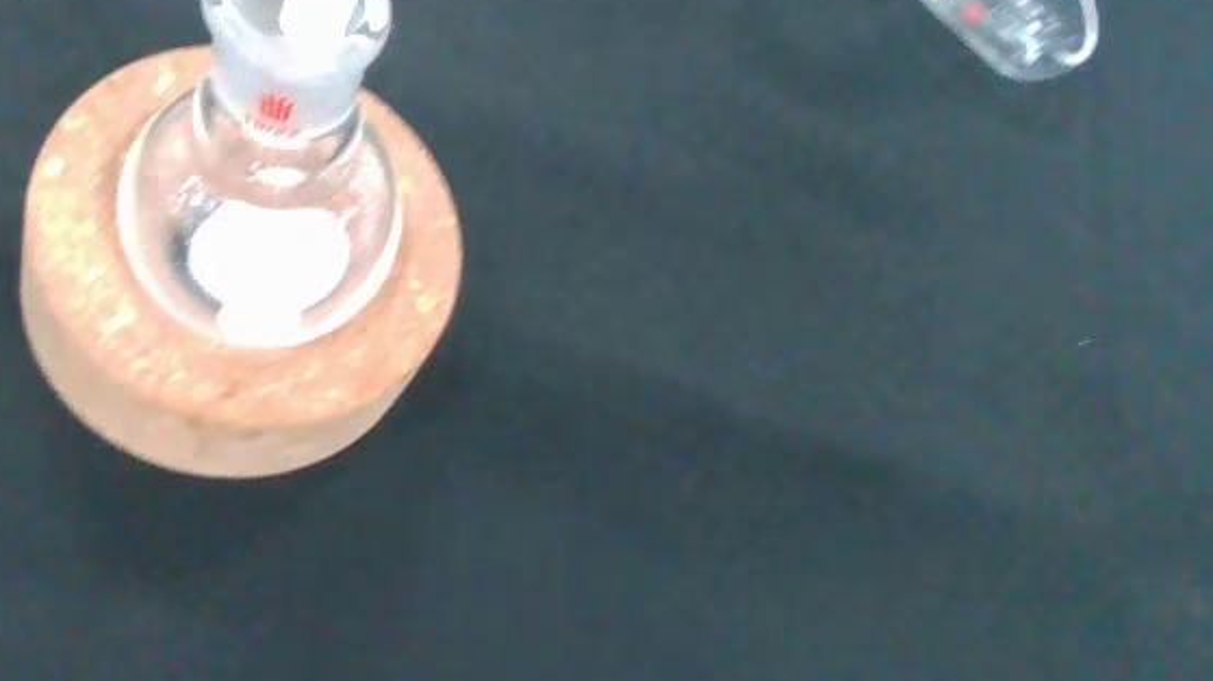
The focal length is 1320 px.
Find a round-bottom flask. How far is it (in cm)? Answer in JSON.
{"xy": [274, 220], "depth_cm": 22.6}
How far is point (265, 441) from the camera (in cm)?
23.8
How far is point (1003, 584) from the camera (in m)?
0.314
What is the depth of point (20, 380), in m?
0.246
